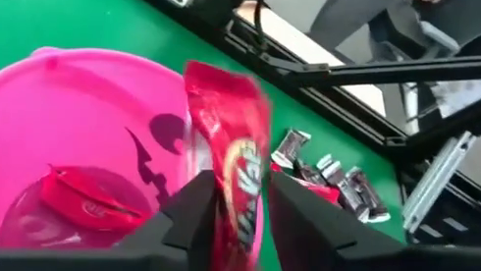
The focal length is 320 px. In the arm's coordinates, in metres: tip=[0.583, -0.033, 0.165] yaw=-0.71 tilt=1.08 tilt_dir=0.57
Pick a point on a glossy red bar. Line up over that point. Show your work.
Glossy red bar: pixel (229, 188)
Going straight down, the gripper lands at: (245, 186)
Error right in the picture: about -0.013 m
Error up in the picture: about -0.008 m
Picture right, in the arm's axes = (cos(yaw), sin(yaw)) = (cos(-0.71), sin(-0.71)) = (0.758, -0.652)
Picture up, in the arm's axes = (-sin(yaw), cos(yaw)) = (0.652, 0.758)
Move = error right * picture right + error up * picture up = -0.013 * (0.758, -0.652) + (-0.008) * (0.652, 0.758) = (-0.015, 0.002) m
Target = tip + move = (0.583, -0.033) + (-0.015, 0.002) = (0.568, -0.031) m
Distance to move = sqrt((-0.015)^2 + 0.002^2) = 0.015 m
Lined up before moving (within 0.02 m)? 0.015 < 0.02, so yes
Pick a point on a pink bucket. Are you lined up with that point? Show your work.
Pink bucket: pixel (47, 138)
Going straight down, the gripper lands at: (245, 186)
Error right in the picture: about -0.072 m
Error up in the picture: about 0.064 m
Picture right, in the arm's axes = (cos(yaw), sin(yaw)) = (cos(-0.71), sin(-0.71)) = (0.758, -0.652)
Picture up, in the arm's axes = (-sin(yaw), cos(yaw)) = (0.652, 0.758)
Move = error right * picture right + error up * picture up = -0.072 * (0.758, -0.652) + 0.064 * (0.652, 0.758) = (-0.013, 0.095) m
Target = tip + move = (0.583, -0.033) + (-0.013, 0.095) = (0.570, 0.062) m
Distance to move = sqrt((-0.013)^2 + 0.095^2) = 0.096 m
Lined up (within 0.02 m)? 0.096 >= 0.02, so no
